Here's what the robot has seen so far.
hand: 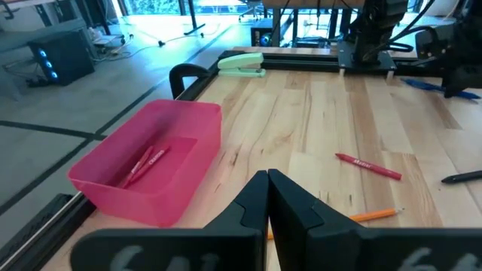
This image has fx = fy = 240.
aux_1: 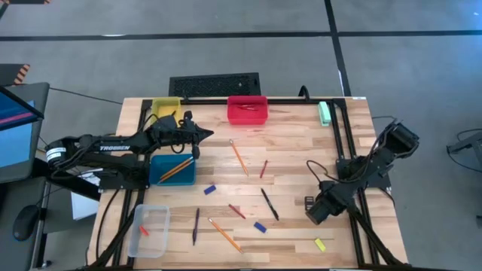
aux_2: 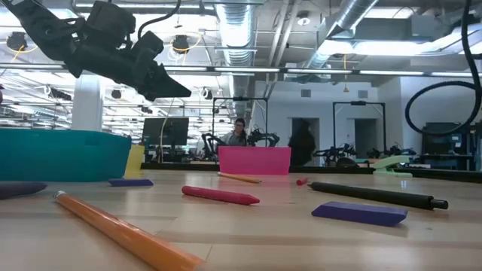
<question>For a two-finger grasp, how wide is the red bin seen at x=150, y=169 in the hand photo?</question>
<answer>0.198 m</answer>
